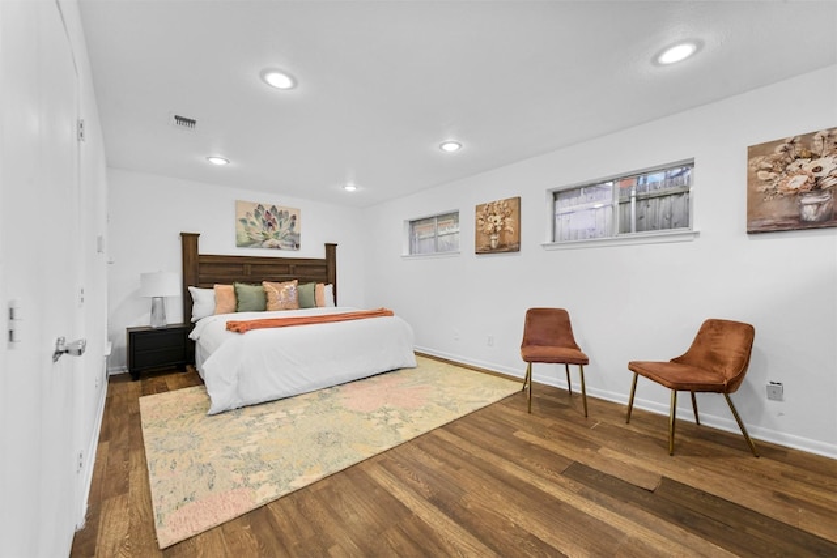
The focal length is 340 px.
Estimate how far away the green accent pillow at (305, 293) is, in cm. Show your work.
Endpoints: (307, 282), (307, 308)
True size ≈ 36.5 cm
Size in pixels = 308 − 282 = 26 px
Depth = focal length × true size ÷ size in pixels = 340 × 36.5 ÷ 26 = 477.3 cm
